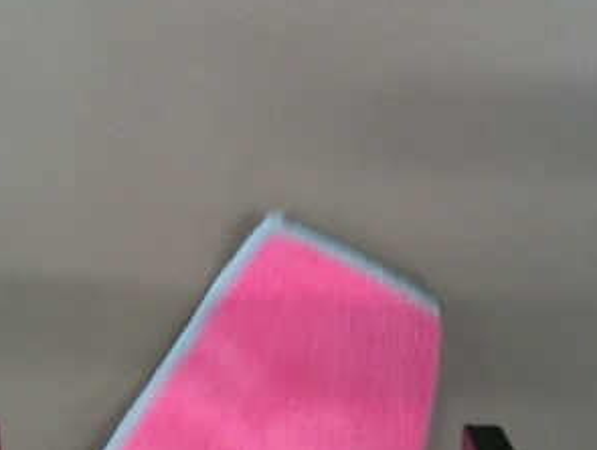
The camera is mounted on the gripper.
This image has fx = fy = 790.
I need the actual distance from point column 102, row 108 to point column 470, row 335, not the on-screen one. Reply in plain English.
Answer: A straight line from point column 102, row 108 to point column 470, row 335 would be 147 mm long.
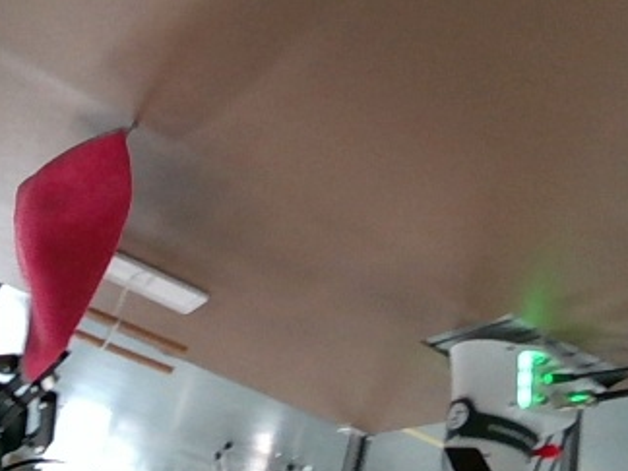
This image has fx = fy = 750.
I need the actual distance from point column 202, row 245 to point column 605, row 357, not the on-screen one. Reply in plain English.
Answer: A straight line from point column 202, row 245 to point column 605, row 357 would be 587 mm long.
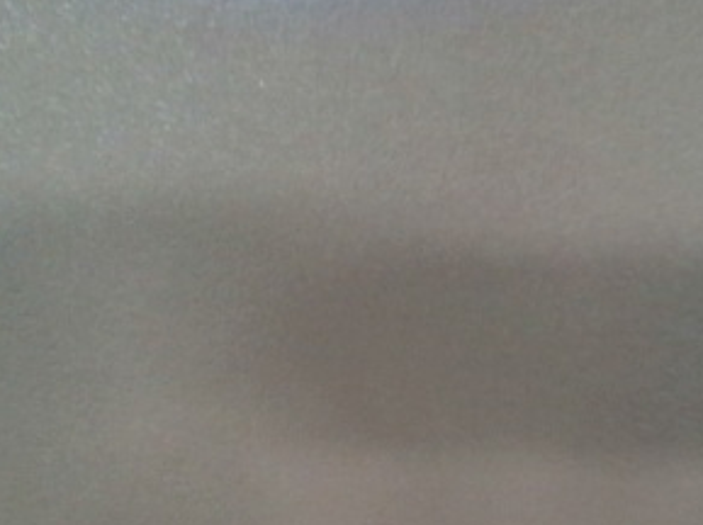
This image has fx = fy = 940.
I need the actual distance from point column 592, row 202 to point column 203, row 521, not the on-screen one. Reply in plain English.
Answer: A straight line from point column 592, row 202 to point column 203, row 521 would be 75 mm long.
